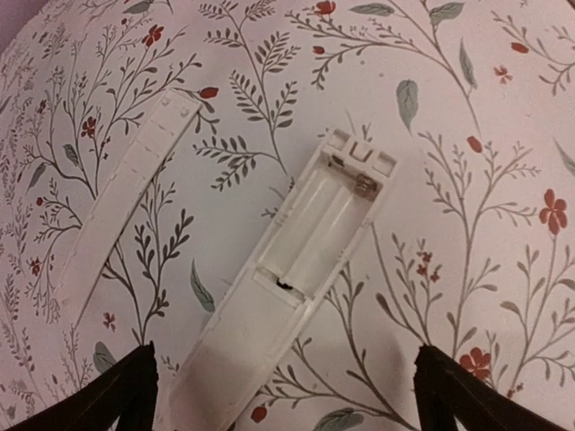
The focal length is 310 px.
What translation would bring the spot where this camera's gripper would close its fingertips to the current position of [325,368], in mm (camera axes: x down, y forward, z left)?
(11, 18, -16)

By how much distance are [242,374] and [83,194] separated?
0.471 feet

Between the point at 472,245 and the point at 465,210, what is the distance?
0.01m

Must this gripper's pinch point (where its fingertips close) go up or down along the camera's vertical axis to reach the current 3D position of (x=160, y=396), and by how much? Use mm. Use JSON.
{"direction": "down", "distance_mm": 41}

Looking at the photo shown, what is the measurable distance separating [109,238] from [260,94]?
0.364 feet

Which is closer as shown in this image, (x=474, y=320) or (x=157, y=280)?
(x=474, y=320)

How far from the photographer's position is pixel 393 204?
0.384 ft

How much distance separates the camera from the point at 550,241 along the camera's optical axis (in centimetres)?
9.7

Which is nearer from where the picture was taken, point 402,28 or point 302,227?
point 302,227

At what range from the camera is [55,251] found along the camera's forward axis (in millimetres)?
160

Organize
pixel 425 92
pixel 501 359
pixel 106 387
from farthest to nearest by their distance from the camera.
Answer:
pixel 425 92, pixel 501 359, pixel 106 387

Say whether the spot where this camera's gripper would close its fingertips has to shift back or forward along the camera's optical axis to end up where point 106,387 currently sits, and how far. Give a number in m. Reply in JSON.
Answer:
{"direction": "back", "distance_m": 0.031}

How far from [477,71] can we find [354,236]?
0.10 meters

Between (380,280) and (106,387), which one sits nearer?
(106,387)

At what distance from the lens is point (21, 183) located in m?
0.19

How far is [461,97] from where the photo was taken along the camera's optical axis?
0.12 m

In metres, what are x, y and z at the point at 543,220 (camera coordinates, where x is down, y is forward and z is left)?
(0.004, 0.099, -0.110)

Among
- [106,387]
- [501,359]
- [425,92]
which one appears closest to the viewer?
[106,387]

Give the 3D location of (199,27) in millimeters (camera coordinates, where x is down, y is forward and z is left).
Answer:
(-114, 161, 53)

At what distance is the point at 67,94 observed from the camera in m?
0.19

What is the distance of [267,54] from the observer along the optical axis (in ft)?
0.47

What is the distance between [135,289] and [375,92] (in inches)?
5.91

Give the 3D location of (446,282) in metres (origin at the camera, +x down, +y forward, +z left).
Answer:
(0.028, 0.106, -0.063)

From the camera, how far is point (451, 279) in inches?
4.18

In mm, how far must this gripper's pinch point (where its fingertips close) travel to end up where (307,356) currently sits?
24

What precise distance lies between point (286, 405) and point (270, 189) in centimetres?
9.4

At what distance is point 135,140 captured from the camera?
15.3cm
